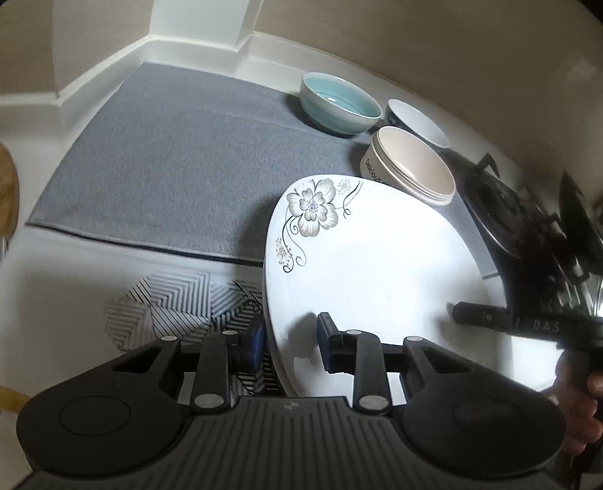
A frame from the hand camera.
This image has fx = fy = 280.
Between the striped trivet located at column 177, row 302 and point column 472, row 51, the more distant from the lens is point column 472, row 51.
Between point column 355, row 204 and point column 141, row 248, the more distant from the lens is point column 355, row 204.
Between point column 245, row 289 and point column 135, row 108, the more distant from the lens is point column 135, row 108.
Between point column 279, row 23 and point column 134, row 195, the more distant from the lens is point column 279, row 23.
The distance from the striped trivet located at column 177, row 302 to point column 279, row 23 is 53 centimetres.
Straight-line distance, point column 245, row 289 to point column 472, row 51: 66 centimetres.
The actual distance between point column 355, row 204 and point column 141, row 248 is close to 17 centimetres.
